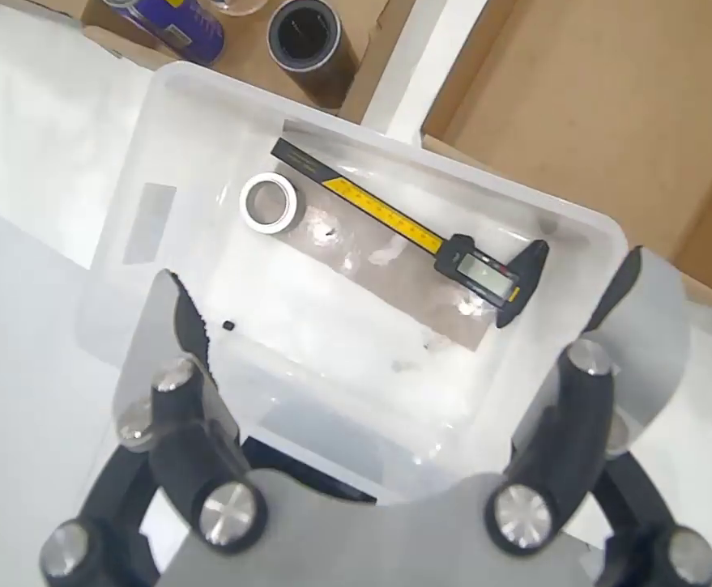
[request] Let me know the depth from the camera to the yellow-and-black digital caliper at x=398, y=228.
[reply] It's roughly 299 mm from the lens.
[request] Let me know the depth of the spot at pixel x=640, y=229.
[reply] It's roughly 270 mm from the lens.
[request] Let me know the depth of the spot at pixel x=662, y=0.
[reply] It's roughly 243 mm from the lens.
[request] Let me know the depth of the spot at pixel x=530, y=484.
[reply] It's roughly 65 mm from the lens.
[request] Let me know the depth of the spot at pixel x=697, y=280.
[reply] It's roughly 239 mm from the lens.
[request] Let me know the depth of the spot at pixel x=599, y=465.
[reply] It's roughly 68 mm from the lens.
